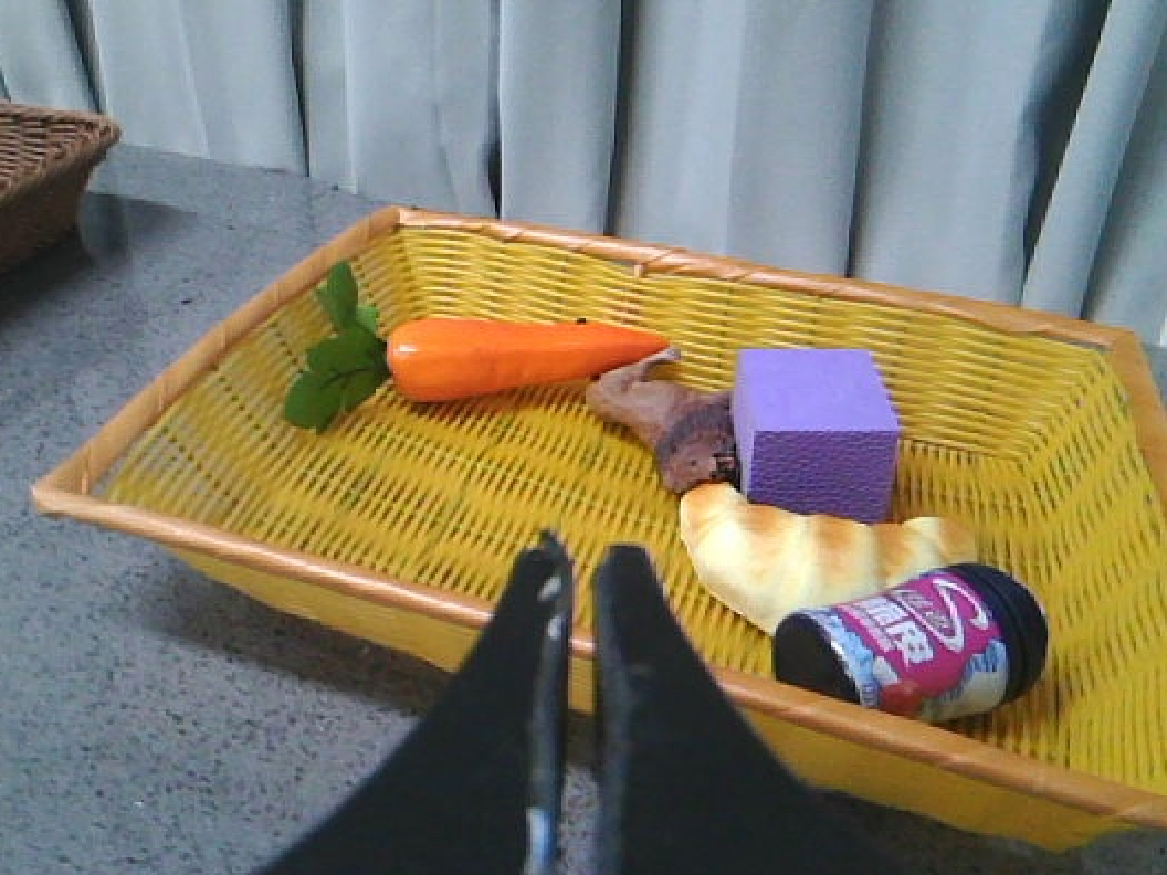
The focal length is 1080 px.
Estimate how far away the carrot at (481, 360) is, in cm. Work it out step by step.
True size ≈ 12.3 cm
Endpoints: (387, 360), (639, 360)
Apparent size = 639 − 387 = 252 px
Depth = focal length × true size ÷ apparent size = 1080 × 12.3 ÷ 252 = 52.7 cm
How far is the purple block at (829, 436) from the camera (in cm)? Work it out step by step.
True size ≈ 6.4 cm
Endpoints: (737, 436), (898, 436)
Apparent size = 898 − 737 = 161 px
Depth = focal length × true size ÷ apparent size = 1080 × 6.4 ÷ 161 = 42.9 cm
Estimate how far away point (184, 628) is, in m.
0.41
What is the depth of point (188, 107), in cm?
81.0
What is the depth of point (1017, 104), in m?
0.61
